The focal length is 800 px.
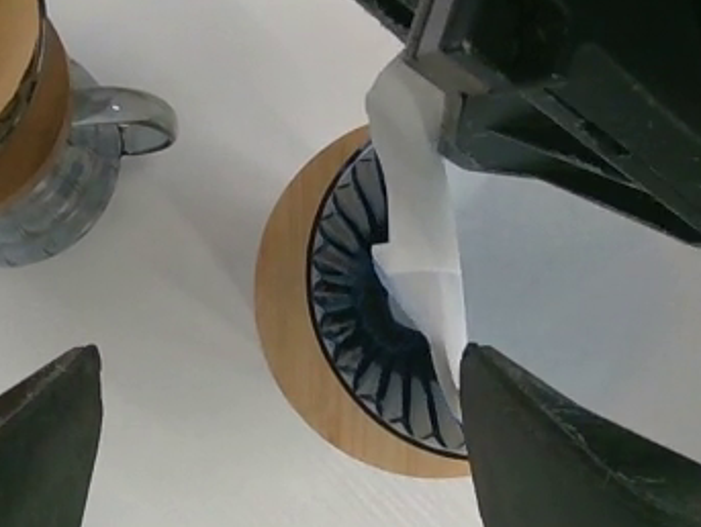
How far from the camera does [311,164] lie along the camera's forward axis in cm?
26.4

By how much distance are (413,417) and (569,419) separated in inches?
4.03

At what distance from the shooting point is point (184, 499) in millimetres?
380

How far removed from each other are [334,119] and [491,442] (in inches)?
11.80

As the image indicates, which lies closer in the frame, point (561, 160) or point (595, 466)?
point (595, 466)

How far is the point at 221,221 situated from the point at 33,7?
0.193m

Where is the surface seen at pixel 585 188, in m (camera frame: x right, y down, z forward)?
(0.051, -0.016, 0.178)

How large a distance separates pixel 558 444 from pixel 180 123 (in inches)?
13.05

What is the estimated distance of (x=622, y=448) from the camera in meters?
0.097

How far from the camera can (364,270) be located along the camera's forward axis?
0.216 m

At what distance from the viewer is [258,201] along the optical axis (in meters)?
0.399

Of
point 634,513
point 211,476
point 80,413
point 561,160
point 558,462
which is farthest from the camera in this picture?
point 211,476

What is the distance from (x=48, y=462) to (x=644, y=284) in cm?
16.8

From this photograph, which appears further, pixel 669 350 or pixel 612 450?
pixel 669 350

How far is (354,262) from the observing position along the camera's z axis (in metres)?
0.215

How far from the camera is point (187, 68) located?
1.313 feet

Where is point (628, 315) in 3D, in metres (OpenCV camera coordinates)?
(0.075, 0.014, 0.223)

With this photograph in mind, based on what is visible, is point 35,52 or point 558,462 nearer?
point 558,462

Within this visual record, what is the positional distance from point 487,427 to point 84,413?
69 mm

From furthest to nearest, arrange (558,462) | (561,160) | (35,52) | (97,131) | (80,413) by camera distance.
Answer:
(97,131), (35,52), (561,160), (80,413), (558,462)

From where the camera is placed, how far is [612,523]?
0.083 metres

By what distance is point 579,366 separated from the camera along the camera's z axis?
21.7 cm

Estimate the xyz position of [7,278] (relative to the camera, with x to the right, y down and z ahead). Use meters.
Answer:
(-0.167, 0.007, 0.377)
